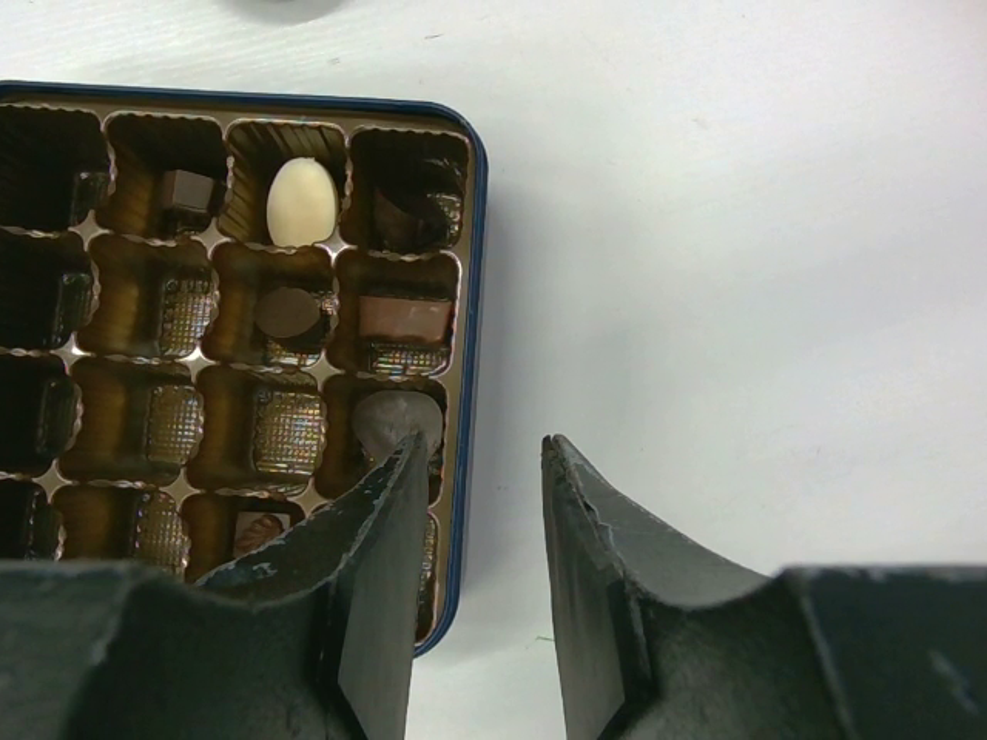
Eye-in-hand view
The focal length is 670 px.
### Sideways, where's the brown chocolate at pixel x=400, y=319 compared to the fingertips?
Close to 3.2 centimeters left.

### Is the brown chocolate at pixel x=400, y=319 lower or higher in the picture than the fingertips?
In the picture, the brown chocolate at pixel x=400, y=319 appears higher than the fingertips.

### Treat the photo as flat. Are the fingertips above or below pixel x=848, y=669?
In the photo, the fingertips are above pixel x=848, y=669.

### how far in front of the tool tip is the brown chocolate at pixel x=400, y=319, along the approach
About 9.0 centimeters along the axis.

